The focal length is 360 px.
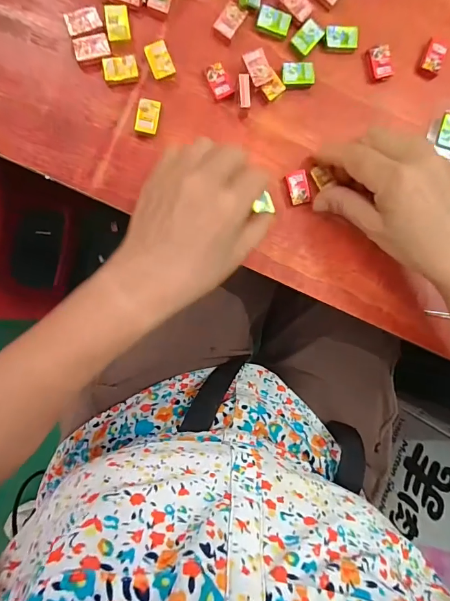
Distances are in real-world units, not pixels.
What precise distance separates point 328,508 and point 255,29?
1.169 ft

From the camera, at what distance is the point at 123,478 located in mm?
229

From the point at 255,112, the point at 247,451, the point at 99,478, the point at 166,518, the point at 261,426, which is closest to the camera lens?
the point at 166,518

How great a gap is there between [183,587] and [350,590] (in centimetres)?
9.5

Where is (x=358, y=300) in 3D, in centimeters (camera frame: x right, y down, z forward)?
(11.4, 0.0, 30.8)

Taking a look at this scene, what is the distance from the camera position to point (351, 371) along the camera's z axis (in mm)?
366

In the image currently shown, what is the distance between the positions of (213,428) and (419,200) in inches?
9.40

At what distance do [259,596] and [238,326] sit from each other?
0.223 m

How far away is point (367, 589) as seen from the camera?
198mm

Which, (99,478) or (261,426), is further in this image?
(261,426)

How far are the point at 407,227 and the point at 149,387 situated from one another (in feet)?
0.878

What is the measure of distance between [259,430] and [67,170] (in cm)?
26.9

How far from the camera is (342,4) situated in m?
0.287

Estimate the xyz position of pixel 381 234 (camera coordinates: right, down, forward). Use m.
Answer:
(0.111, -0.047, 0.255)

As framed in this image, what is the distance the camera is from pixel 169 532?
0.202 meters

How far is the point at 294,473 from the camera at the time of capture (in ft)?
0.853

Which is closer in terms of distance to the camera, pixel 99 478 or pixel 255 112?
pixel 99 478

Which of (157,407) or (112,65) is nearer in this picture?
(112,65)

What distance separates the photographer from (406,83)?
0.976 feet

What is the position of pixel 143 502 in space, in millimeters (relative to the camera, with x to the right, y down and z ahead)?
(-47, 118, 210)

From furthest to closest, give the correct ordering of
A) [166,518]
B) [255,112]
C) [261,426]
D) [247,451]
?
1. [261,426]
2. [255,112]
3. [247,451]
4. [166,518]

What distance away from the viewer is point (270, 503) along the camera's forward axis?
0.232 metres

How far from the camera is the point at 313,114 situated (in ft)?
0.971
